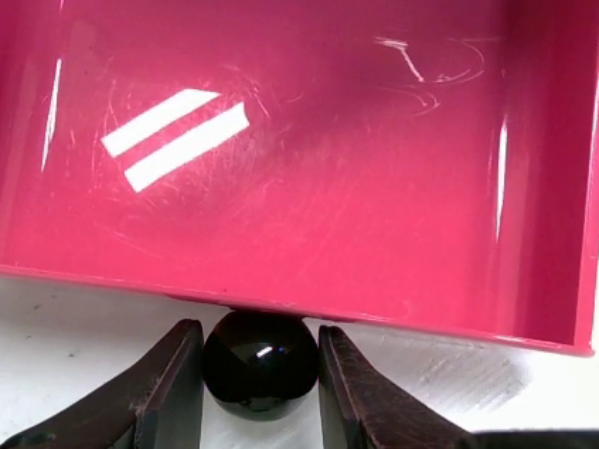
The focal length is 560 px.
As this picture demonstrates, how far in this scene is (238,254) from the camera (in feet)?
0.528

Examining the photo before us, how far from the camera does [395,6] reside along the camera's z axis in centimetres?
18.3

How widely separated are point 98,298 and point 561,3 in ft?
0.546

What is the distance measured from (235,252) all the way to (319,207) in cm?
2.9

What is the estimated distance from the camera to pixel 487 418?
16.9 centimetres

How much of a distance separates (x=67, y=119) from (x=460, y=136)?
0.120 metres

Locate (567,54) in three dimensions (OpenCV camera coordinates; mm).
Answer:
(80, -50, 171)

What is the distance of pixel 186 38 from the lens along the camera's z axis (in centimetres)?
17.1

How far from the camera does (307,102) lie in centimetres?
17.3

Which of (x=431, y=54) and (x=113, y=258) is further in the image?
(x=431, y=54)

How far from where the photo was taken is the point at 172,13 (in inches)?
6.74

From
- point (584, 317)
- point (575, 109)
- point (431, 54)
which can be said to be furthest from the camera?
point (431, 54)

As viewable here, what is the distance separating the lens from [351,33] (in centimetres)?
18.0

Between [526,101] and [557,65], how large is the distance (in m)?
0.013

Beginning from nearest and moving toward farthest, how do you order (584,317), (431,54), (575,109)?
(584,317)
(575,109)
(431,54)

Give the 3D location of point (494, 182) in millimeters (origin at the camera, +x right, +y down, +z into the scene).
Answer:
(62, -13, 180)

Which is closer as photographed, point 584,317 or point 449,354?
point 584,317

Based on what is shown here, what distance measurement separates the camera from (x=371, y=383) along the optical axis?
0.098 m

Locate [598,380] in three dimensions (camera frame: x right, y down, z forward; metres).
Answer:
(0.098, 0.051, 0.178)

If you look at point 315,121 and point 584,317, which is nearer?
point 584,317

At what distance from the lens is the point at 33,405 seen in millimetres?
149

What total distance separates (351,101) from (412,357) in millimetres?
82

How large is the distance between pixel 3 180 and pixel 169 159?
0.045 metres
